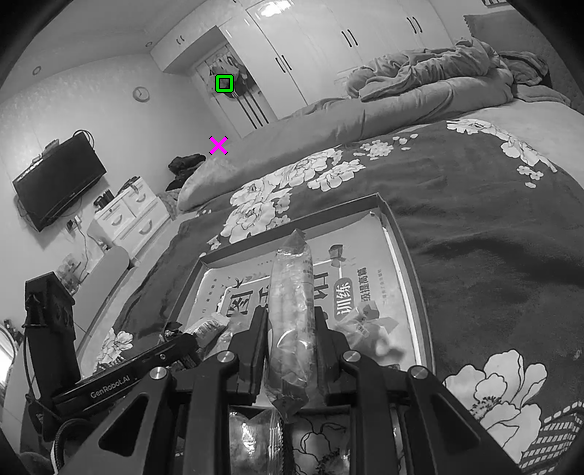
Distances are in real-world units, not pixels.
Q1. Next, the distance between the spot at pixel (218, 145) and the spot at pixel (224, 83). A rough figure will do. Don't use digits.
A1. thirty-nine inches

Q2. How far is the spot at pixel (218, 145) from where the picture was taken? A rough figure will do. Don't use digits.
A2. one hundred ten inches

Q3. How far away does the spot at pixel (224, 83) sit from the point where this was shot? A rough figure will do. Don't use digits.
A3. ninety-five inches

